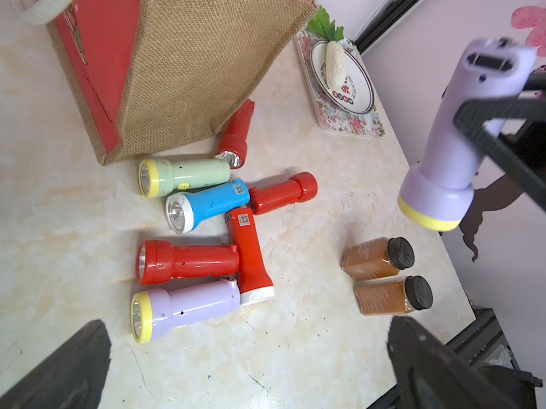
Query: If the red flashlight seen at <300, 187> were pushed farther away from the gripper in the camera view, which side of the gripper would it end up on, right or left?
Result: right
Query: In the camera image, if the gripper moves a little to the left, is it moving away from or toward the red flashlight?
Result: away from
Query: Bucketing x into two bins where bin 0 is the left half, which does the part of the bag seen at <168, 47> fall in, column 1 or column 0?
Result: column 0
